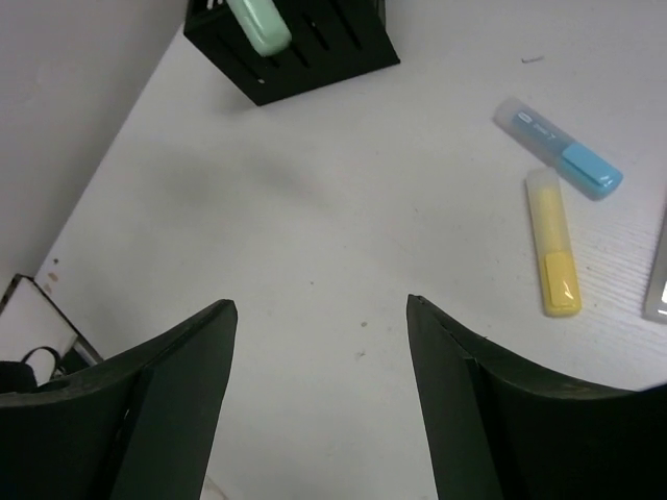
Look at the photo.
Query: If I'm looking through this camera, how far away is point 471,141? Use centimeters.
Result: About 37.5 centimeters.
Query: Please identify which of point 45,124 and the blue marker at 563,149 is nearest the camera.
Result: The blue marker at 563,149.
Query: Can you tell how far point 44,134 is from the camera? Use centimeters.
Result: About 62.1 centimeters.
Query: What distance is there between point 296,348 and the blue marker at 563,149? Use centimeters.
Result: About 28.7 centimeters.
Query: Would you say point 618,85 sits under 16 centimeters away from the camera? Return a boolean.
Result: False
Query: How far away from the viewer does point 560,43 sit? Use centimeters.
Result: About 36.3 centimeters.
